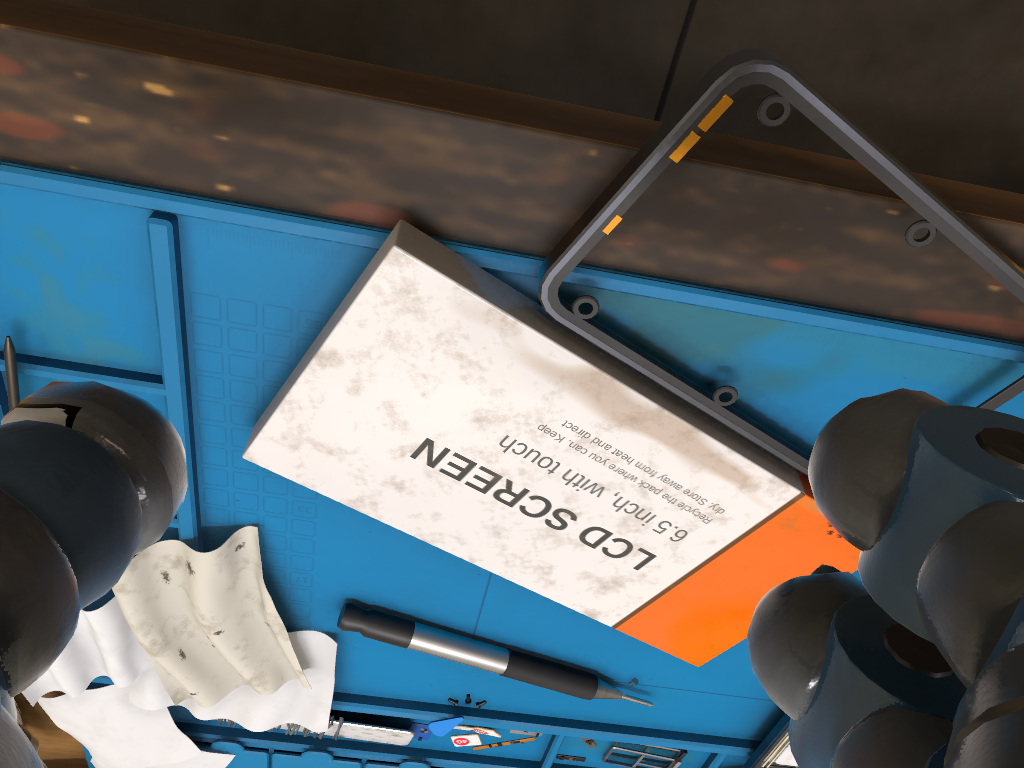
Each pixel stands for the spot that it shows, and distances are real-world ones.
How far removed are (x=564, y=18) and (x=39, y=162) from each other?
2.569ft

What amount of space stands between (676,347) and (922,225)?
0.07m

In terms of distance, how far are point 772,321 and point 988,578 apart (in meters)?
0.14

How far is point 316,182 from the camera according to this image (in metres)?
0.19

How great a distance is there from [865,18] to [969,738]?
3.188ft

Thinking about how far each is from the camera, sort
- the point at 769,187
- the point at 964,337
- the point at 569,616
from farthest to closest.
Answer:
1. the point at 569,616
2. the point at 964,337
3. the point at 769,187

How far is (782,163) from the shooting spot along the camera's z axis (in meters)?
0.20

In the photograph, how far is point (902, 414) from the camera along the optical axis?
9.6cm

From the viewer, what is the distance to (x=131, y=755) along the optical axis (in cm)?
33.8

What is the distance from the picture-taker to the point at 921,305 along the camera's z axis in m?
0.21

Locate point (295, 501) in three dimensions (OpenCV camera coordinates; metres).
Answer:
(-0.069, 0.037, 0.256)

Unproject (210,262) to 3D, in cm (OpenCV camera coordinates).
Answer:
(-7.5, -3.0, 20.1)

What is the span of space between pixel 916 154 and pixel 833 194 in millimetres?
902

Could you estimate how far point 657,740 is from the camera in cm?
33.8

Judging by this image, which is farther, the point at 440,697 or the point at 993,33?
the point at 993,33

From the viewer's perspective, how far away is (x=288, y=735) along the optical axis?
0.35 m

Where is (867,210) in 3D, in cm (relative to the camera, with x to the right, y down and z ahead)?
(8.5, -4.2, 19.3)

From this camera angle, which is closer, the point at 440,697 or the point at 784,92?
the point at 784,92

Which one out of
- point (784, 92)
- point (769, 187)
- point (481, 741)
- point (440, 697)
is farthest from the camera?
point (481, 741)

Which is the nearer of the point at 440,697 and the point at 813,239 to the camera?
the point at 813,239

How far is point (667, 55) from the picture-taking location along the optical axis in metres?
0.89

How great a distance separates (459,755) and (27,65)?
307mm

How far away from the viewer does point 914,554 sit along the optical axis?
0.09 metres
